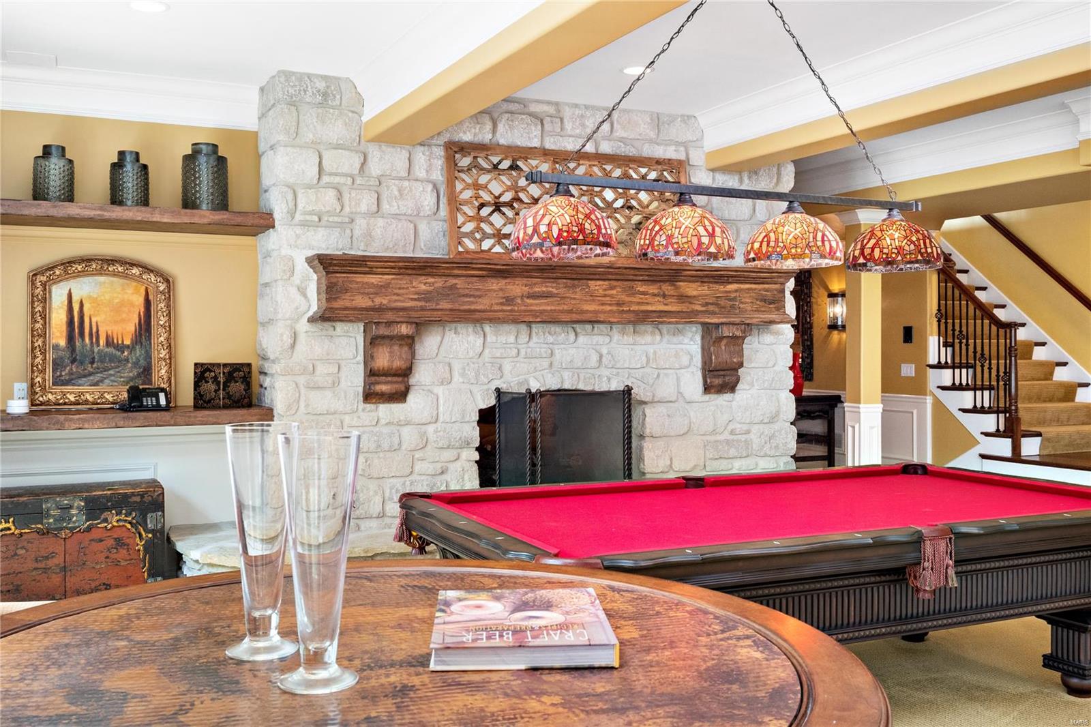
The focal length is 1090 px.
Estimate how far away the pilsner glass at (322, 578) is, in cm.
106.6
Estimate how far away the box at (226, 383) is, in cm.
636.4
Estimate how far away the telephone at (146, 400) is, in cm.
617.8
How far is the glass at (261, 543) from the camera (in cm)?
117.4
